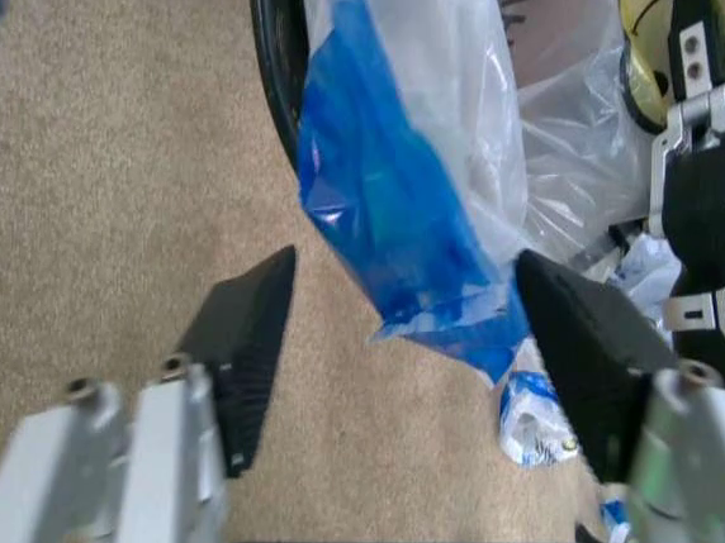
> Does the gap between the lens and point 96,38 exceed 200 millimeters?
yes
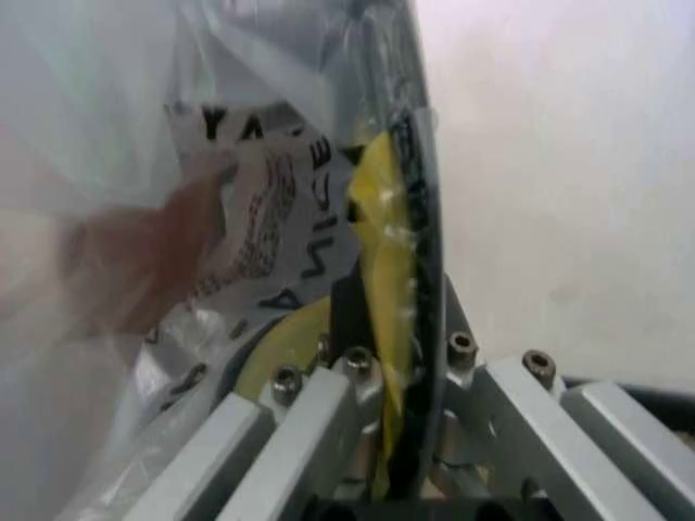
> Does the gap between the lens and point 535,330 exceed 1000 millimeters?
no
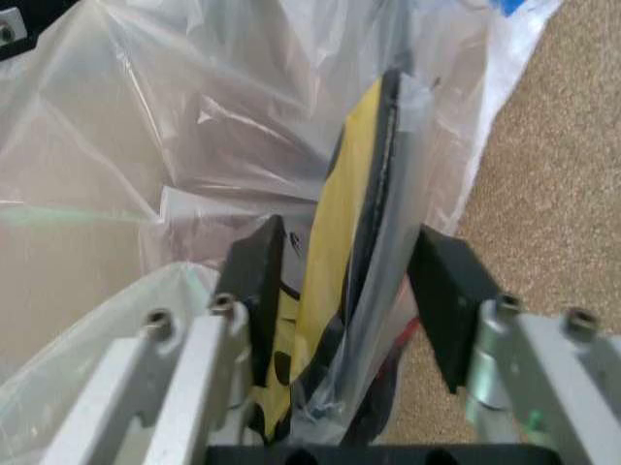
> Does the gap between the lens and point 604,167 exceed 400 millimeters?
no
